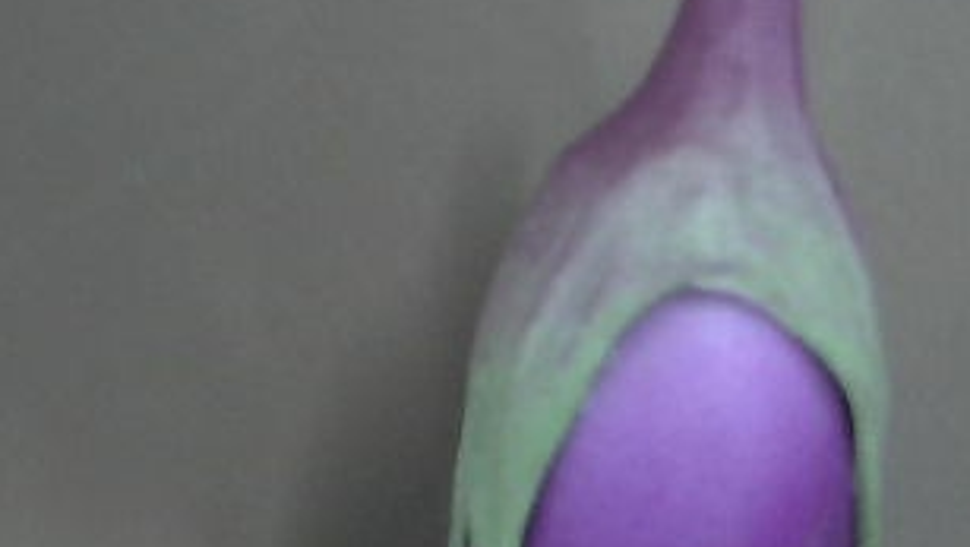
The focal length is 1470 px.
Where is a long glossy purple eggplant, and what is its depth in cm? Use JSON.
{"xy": [665, 529], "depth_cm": 10.4}
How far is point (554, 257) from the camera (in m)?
0.119
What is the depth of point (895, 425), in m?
0.190
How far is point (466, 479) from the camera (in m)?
0.117
